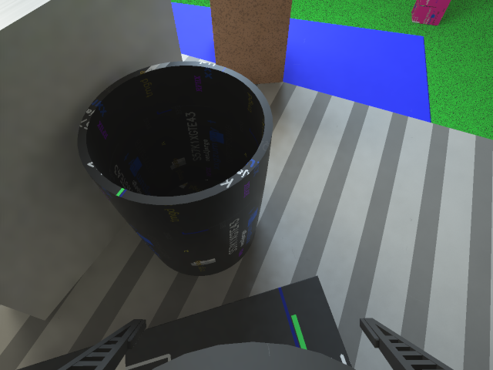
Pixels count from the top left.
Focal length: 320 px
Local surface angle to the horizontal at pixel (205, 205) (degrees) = 89°
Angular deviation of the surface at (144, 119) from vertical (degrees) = 2°
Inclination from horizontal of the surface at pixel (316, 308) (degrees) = 11°
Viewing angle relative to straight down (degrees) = 33°
